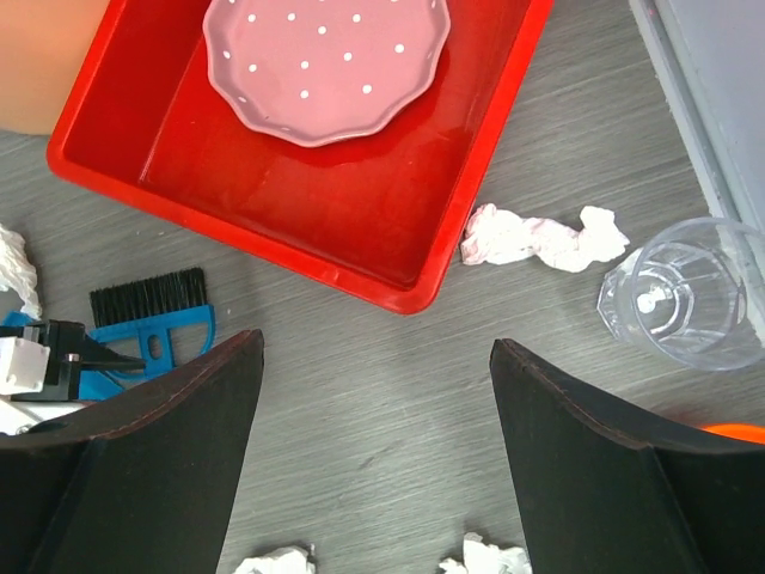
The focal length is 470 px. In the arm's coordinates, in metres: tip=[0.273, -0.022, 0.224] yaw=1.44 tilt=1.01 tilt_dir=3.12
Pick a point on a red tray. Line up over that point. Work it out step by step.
Red tray: pixel (365, 215)
Going straight down, the gripper lands at: (424, 344)
Error right in the image ≈ -0.045 m
Error up in the image ≈ 0.099 m
Image right, in the arm's axes = (cos(yaw), sin(yaw)) = (cos(1.44), sin(1.44)) = (0.130, 0.991)
Image up, in the arm's axes = (-sin(yaw), cos(yaw)) = (-0.991, 0.130)
Move = error right × image right + error up × image up = -0.045 × (0.130, 0.991) + 0.099 × (-0.991, 0.130) = (-0.104, -0.032) m
Goal = tip + move = (0.273, -0.022) + (-0.104, -0.032) = (0.169, -0.054) m
Distance to move = √((-0.104)² + (-0.032)²) = 0.109 m
Lined up before moving (within 0.02 m)? 0.109 ≥ 0.02, so no
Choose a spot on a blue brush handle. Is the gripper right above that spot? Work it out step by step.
Blue brush handle: pixel (158, 325)
Going straight down, the gripper lands at: (424, 344)
Error right in the image ≈ -0.215 m
Error up in the image ≈ 0.013 m
Image right, in the arm's axes = (cos(yaw), sin(yaw)) = (cos(1.44), sin(1.44)) = (0.130, 0.991)
Image up, in the arm's axes = (-sin(yaw), cos(yaw)) = (-0.991, 0.130)
Move = error right × image right + error up × image up = -0.215 × (0.130, 0.991) + 0.013 × (-0.991, 0.130) = (-0.041, -0.211) m
Goal = tip + move = (0.273, -0.022) + (-0.041, -0.211) = (0.232, -0.233) m
Distance to move = √((-0.041)² + (-0.211)²) = 0.215 m
Lined up (within 0.02 m)? 0.215 ≥ 0.02, so no
